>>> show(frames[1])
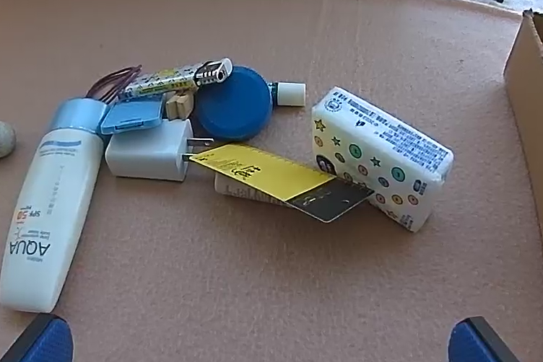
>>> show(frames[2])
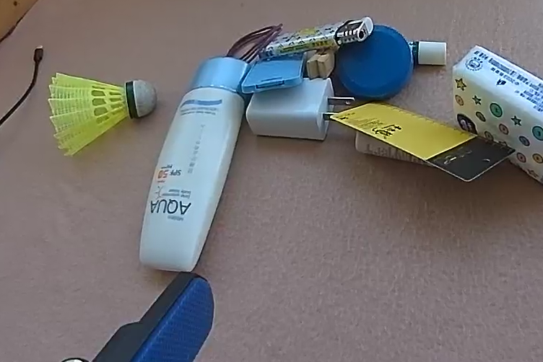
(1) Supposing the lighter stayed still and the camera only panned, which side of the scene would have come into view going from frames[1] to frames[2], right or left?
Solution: left
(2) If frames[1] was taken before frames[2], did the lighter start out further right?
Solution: no
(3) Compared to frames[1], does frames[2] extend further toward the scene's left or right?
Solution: left
